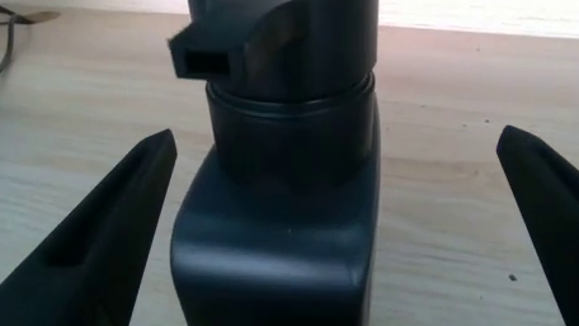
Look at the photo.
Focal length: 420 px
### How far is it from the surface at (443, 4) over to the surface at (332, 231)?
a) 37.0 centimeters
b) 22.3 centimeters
a

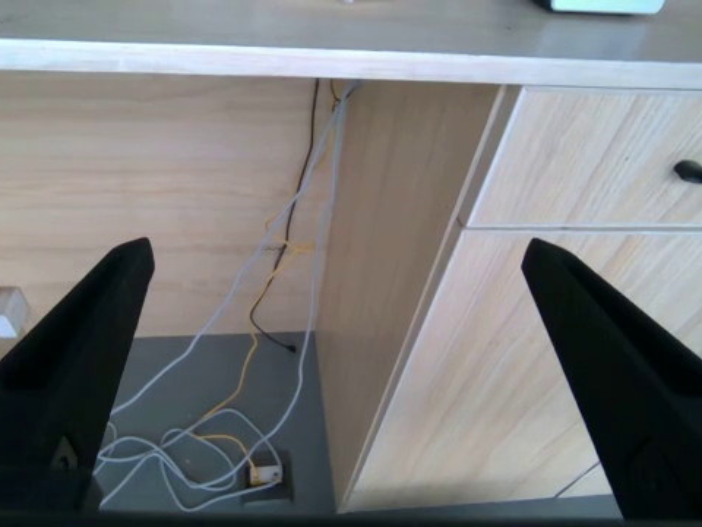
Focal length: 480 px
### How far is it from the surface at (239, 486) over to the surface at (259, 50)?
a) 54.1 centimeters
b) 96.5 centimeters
b

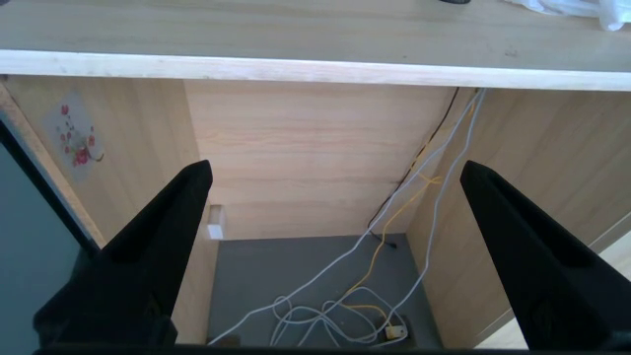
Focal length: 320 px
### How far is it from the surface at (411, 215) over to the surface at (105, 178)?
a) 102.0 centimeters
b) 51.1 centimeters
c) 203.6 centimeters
a

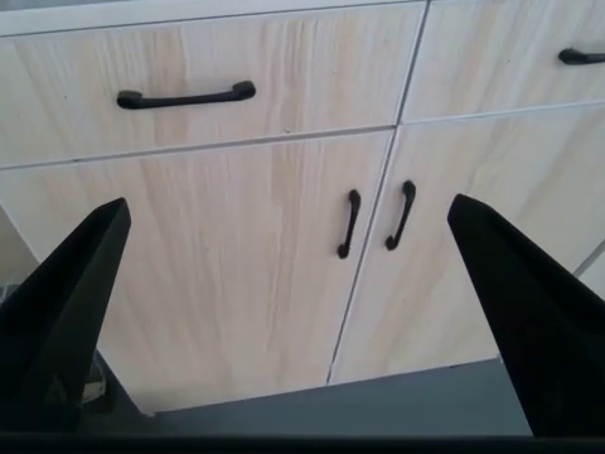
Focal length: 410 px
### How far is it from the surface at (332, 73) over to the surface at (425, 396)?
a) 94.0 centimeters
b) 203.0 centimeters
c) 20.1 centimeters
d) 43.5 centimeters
a

